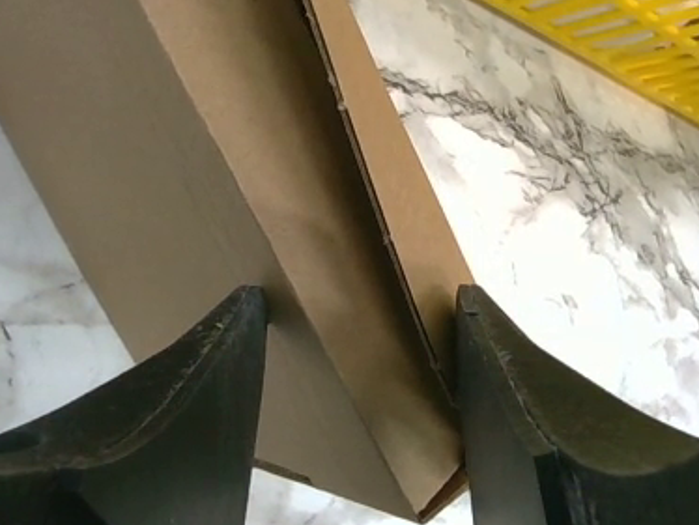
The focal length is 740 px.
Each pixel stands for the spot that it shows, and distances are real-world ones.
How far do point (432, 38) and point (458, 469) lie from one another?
22.7 cm

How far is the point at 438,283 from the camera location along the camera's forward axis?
0.150 meters

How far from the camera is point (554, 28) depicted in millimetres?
346

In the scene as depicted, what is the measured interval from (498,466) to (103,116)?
0.389ft

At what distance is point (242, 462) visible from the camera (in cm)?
12.6

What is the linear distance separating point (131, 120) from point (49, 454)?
9.6 centimetres

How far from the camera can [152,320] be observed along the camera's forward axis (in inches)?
8.47

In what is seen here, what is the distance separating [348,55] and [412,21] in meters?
0.198

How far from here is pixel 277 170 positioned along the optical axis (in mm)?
138

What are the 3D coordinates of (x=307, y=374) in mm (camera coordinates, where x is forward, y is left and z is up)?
(153, 8, -23)

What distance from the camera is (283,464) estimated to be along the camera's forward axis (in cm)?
19.4

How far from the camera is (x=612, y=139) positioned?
1.300ft

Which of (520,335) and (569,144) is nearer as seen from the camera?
(520,335)

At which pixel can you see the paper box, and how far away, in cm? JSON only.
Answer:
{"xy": [159, 73], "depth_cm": 13.5}

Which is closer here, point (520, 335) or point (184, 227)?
point (520, 335)

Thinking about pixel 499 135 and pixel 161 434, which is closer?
pixel 161 434

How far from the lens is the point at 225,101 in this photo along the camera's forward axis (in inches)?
5.26

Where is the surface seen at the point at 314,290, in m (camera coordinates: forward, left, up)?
(0.141, 0.006, -0.005)
